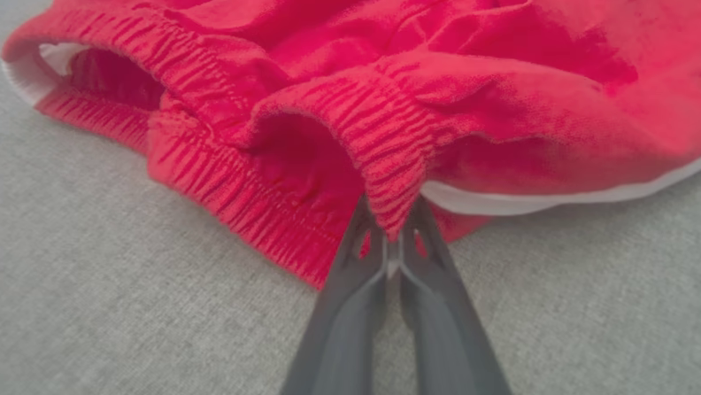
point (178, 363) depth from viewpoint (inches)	4.7
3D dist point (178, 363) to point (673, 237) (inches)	5.8
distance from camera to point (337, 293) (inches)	3.0
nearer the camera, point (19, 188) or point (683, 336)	point (683, 336)
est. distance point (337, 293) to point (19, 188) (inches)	5.4
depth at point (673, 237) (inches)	5.2
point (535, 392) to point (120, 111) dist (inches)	6.3
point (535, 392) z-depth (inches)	4.4
